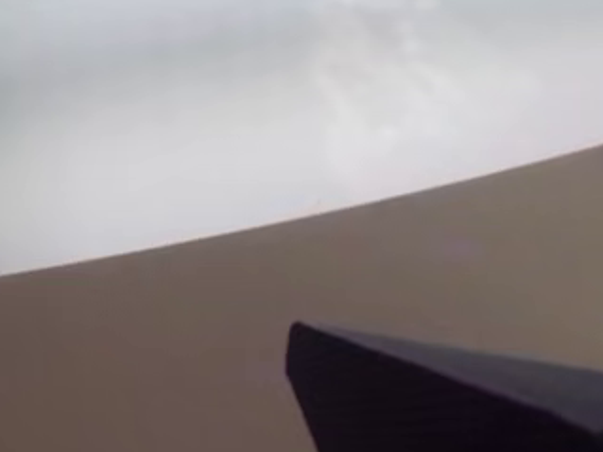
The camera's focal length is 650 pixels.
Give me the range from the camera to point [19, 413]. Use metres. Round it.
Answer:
About 0.43 m
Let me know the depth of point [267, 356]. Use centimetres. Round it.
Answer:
About 49 cm
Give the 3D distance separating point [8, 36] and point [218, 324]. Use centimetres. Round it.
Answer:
About 31 cm
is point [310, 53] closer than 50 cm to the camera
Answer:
Nope
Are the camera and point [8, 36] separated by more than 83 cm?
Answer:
Nope
